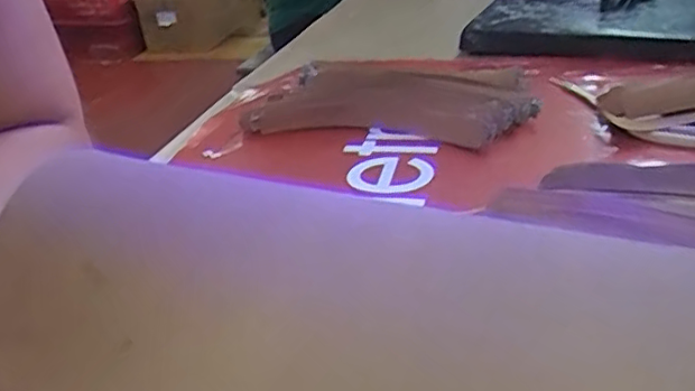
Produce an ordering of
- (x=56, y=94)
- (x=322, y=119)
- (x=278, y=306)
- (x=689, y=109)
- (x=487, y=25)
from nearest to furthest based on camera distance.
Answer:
(x=278, y=306) < (x=56, y=94) < (x=689, y=109) < (x=322, y=119) < (x=487, y=25)

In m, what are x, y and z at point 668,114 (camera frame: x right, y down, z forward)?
(0.208, -0.052, 0.447)

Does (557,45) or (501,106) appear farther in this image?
(557,45)

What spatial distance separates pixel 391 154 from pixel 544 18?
0.319m

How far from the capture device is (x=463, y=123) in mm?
481

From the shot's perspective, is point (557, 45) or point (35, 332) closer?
point (35, 332)

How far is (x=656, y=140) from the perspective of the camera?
445mm

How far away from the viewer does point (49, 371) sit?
7.10 inches

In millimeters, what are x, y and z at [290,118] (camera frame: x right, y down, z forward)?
(-44, -61, 539)

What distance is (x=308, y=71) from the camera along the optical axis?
0.574 m

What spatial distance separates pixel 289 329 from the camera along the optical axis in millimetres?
173

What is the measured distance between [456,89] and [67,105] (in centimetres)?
30.2

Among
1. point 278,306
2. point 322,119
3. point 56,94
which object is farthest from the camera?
point 322,119

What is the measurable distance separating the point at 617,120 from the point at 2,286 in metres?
0.395

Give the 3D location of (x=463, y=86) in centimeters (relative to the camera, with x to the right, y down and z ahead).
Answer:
(9.0, -8.5, 53.7)

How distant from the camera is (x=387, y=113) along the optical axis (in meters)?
0.526

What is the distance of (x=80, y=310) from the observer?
17.9 cm

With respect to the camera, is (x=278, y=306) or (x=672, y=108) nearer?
(x=278, y=306)

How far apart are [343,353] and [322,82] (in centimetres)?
42.9

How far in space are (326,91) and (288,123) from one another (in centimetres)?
4.9

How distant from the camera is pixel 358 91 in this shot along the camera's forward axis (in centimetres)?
55.5

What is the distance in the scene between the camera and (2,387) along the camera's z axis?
188mm
